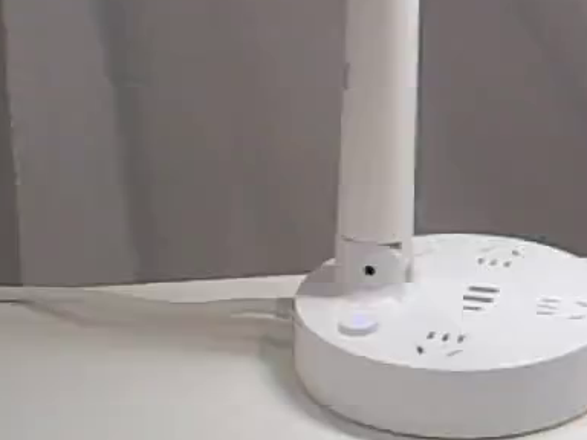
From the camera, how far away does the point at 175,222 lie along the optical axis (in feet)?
4.61

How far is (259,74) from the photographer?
1368mm

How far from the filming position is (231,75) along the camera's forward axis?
136.9 cm

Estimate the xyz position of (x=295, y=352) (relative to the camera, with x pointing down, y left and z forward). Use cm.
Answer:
(5.9, -0.1, 60.6)

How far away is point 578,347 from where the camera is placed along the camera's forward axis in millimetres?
560

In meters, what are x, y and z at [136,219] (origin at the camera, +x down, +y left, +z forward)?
(-0.001, 0.160, 1.406)

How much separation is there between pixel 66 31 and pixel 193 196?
20.5cm

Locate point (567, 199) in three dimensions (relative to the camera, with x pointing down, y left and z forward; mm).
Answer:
(-22, -299, 1496)

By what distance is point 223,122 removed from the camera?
4.523ft

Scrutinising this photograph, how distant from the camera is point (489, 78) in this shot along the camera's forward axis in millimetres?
1457

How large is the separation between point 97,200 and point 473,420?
90.1 cm

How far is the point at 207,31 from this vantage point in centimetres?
136.0

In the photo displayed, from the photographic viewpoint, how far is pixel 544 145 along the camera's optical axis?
1.48 m

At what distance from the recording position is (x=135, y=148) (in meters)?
1.39
